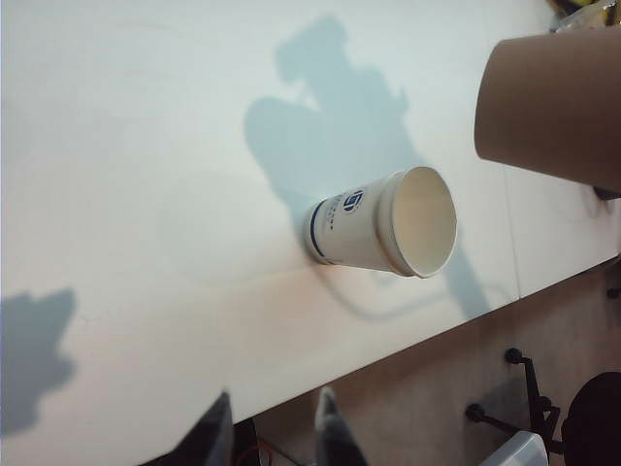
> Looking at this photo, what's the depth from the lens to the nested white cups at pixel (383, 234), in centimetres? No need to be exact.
About 28 centimetres.
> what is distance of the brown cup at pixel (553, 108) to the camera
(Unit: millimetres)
About 169 millimetres.
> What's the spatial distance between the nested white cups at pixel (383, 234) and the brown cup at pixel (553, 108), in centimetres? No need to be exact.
About 13 centimetres.
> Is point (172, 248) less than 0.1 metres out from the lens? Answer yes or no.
No.
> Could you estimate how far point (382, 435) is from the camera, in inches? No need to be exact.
About 57 inches.
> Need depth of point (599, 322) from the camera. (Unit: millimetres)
About 2782 millimetres.
